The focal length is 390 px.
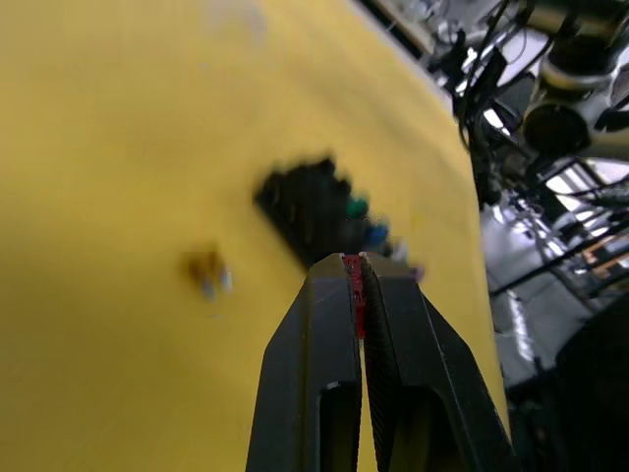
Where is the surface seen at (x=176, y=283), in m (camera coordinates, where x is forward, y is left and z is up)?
(0.158, 0.057, -0.021)

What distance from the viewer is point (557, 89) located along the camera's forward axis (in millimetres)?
351

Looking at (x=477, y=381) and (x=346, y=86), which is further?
(x=346, y=86)

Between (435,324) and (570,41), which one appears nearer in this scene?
(435,324)

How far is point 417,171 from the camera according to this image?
391mm

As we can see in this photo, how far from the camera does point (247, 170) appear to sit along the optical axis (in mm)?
230

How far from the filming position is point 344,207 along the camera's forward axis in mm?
210

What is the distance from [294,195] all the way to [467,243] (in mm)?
218

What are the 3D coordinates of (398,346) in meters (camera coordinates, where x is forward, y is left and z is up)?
(0.064, -0.014, -0.019)

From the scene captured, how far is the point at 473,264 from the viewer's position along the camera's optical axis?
0.340 metres

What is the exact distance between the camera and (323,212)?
202 mm

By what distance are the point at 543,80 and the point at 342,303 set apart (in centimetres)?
38.8

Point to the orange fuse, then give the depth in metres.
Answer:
(207, 269), 0.170 metres

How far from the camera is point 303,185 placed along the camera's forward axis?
208 mm

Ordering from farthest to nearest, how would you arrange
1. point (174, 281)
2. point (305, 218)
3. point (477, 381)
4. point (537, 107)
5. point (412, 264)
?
point (537, 107) > point (412, 264) > point (305, 218) > point (174, 281) > point (477, 381)

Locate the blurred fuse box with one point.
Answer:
[317, 209]

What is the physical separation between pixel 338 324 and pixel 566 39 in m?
0.370

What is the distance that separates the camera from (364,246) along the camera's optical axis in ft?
0.650

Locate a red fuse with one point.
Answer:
(357, 286)

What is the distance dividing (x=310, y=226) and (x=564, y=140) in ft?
1.037
